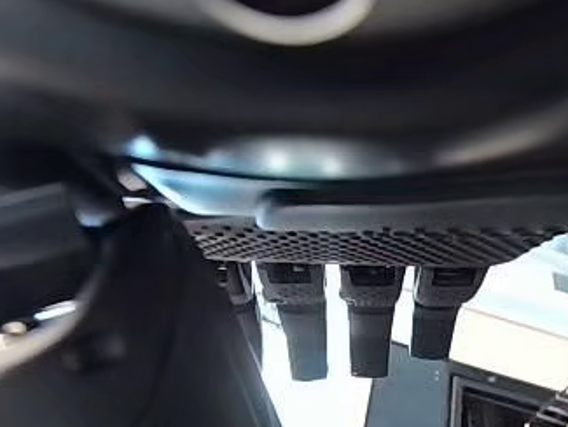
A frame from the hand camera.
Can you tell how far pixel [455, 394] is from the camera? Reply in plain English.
About 58.8 cm.

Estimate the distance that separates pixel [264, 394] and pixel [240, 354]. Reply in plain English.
0.8 cm

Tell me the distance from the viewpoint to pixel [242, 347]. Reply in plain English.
That's 6.5 cm.

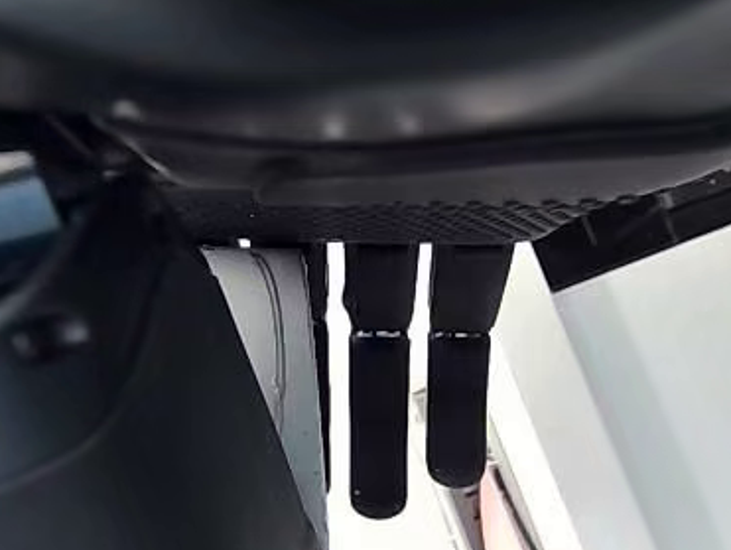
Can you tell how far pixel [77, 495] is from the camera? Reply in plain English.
About 5.3 cm.

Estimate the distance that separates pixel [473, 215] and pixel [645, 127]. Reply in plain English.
3.4 cm

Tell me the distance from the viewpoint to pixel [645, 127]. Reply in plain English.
That's 6.4 cm.

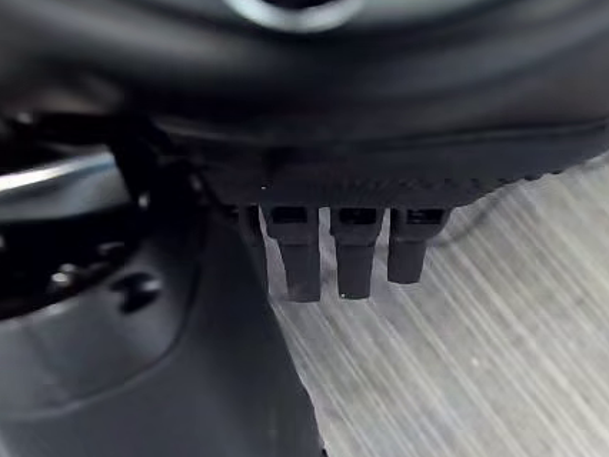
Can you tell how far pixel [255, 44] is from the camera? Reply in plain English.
About 5.2 cm.

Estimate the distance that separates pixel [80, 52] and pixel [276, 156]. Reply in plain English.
2.4 cm

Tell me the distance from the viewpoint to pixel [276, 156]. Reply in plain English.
That's 5.9 cm.

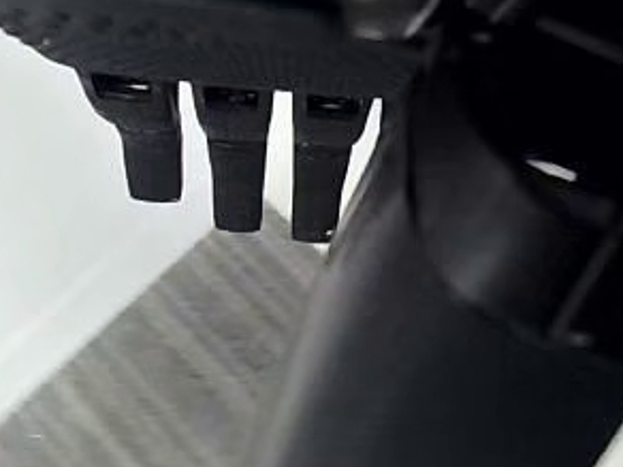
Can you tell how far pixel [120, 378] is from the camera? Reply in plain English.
About 67.4 cm.

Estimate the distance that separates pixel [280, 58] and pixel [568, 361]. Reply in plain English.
3.7 cm

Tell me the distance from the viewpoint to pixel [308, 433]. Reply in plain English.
That's 6.2 cm.

